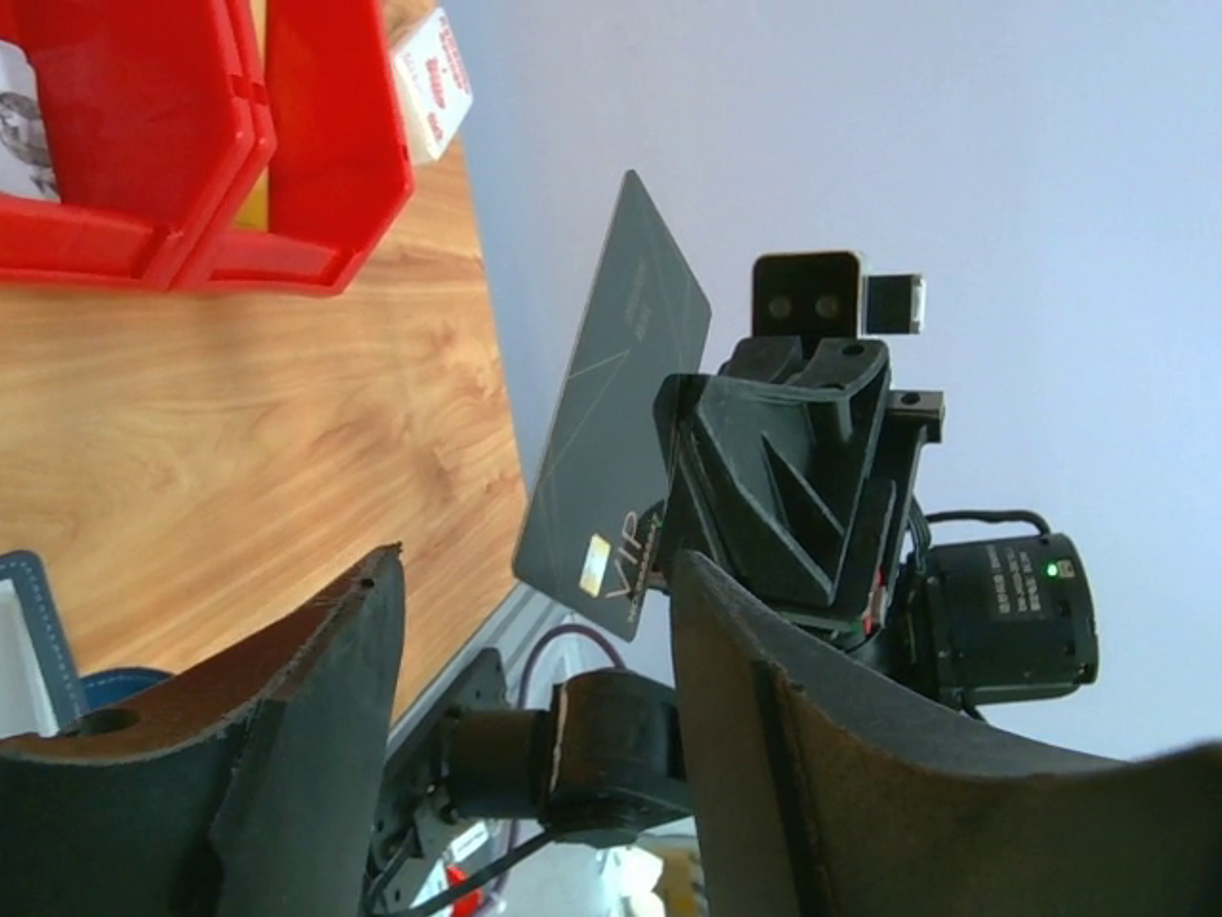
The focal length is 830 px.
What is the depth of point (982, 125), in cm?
58.5
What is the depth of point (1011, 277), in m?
0.603
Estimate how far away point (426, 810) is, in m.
0.457
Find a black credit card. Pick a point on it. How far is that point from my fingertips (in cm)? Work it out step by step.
Where the fingertips would meet: pixel (533, 563), depth ≈ 14.9 cm
Black credit card: pixel (585, 545), depth ≈ 15.9 cm
Forward = object depth - fingertip depth = 15.9 - 14.9 = 1.0 cm
Right of the fingertips ≈ 1.0 cm
Down from the fingertips ≈ -0.2 cm
Straight-line distance = √(forward² + right² + down²) = √(1.0² + 1.0² + (-0.2)²) = 1.4 cm
